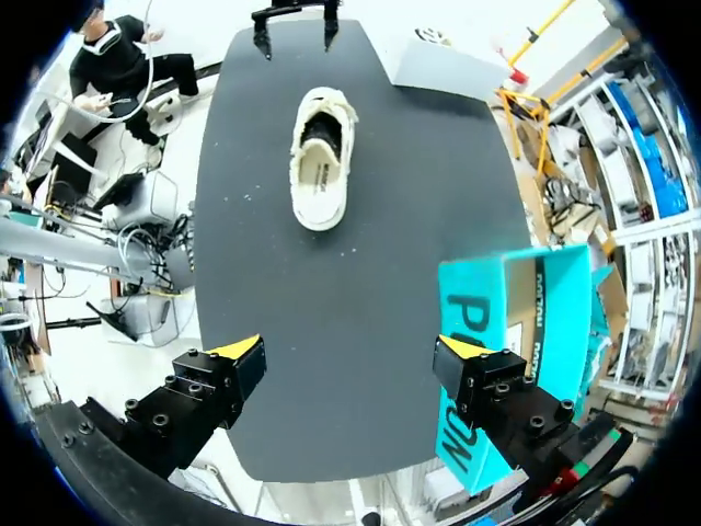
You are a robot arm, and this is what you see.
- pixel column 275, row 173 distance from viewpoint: 13.8 inches
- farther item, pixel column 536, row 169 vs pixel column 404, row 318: Pixel column 536, row 169
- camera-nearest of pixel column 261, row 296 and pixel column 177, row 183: Pixel column 261, row 296
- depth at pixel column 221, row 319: 12.5 inches
